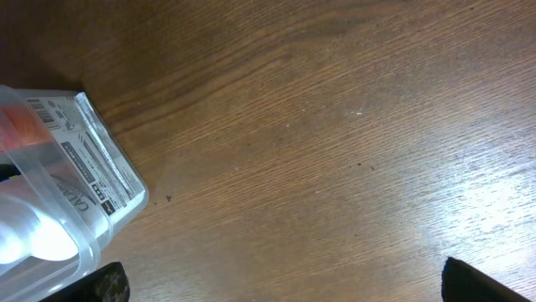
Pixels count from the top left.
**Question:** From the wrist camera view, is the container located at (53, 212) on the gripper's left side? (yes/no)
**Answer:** Yes.

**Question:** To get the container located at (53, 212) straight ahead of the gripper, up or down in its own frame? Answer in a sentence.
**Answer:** Move down.

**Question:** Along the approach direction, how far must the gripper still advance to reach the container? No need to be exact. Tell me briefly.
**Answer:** Roughly 70 mm.

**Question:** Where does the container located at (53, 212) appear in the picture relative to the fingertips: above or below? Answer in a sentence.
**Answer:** In the picture, the container located at (53, 212) is above the fingertips.

